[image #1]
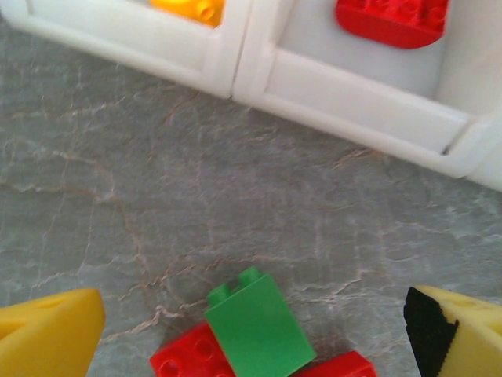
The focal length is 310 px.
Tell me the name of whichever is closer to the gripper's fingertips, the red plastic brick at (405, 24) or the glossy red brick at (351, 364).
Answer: the glossy red brick
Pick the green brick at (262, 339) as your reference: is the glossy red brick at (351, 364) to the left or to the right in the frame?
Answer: right
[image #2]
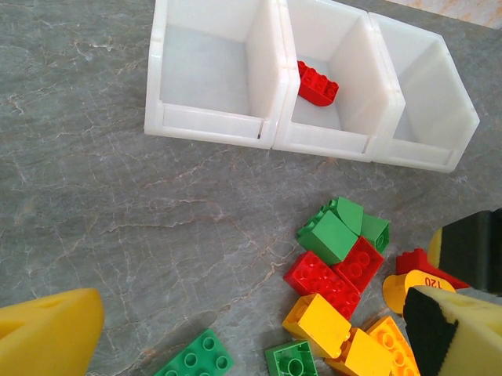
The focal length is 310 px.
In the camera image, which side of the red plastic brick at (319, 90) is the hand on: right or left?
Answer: left
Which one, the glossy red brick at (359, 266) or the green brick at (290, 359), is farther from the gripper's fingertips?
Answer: the glossy red brick
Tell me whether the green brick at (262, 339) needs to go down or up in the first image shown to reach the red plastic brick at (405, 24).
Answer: up
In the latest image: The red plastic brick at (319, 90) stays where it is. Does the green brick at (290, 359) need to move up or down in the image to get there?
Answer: up
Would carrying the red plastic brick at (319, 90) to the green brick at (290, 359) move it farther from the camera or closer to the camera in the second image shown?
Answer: closer
